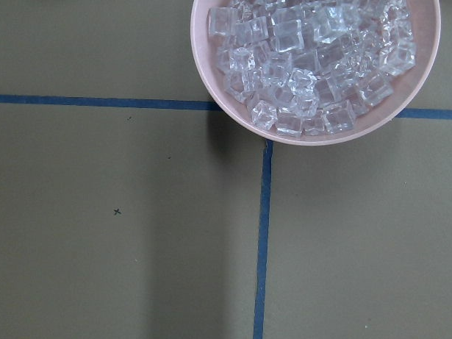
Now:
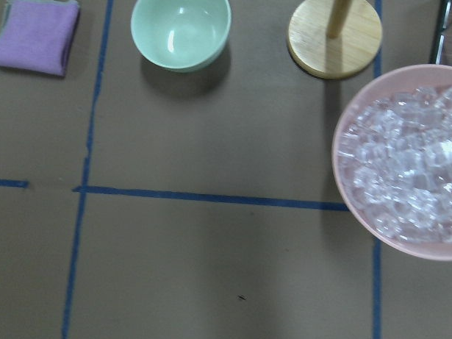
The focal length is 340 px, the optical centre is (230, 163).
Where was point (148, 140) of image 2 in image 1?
[10, 35]
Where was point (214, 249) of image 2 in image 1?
[87, 159]
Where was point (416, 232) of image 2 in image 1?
[299, 122]
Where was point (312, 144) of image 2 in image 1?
hidden
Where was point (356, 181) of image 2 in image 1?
[233, 65]
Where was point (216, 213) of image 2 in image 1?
[89, 118]
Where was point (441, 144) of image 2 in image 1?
[328, 13]
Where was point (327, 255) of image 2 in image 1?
[213, 161]
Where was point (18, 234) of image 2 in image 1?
out of view
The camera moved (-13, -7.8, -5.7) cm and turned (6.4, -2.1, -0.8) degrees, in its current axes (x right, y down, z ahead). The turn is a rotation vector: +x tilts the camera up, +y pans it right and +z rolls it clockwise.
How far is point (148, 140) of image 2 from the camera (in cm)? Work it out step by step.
In image 1: (10, 35)
Lens distortion: small
With the camera's turn undone = (10, 35) rotated by (-6.4, 2.1, 0.8) degrees = (36, 76)
Parallax in x = 36 − 148 = -112 px
Pixels from centre = 36 − 230 = -194 px
Depth = (focal length × move right − pixels from centre × move ahead) / parallax = (340 × (-13) − (-194) × (-5.7)) / (-112) = (-4420 − 1105.8) / (-112) = -5525.8 / (-112) = 49.3 cm
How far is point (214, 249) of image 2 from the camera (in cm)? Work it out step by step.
In image 1: (87, 159)
Lens distortion: small
With the camera's turn undone = (87, 159) rotated by (-6.4, 2.1, 0.8) degrees = (101, 195)
Parallax in x = 101 − 214 = -113 px
Pixels from centre = 101 − 230 = -129 px
Depth = (focal length × move right − pixels from centre × move ahead) / parallax = (340 × (-13) − (-129) × (-5.7)) / (-113) = (-4420 − 735.3) / (-113) = -5155.3 / (-113) = 45.6 cm
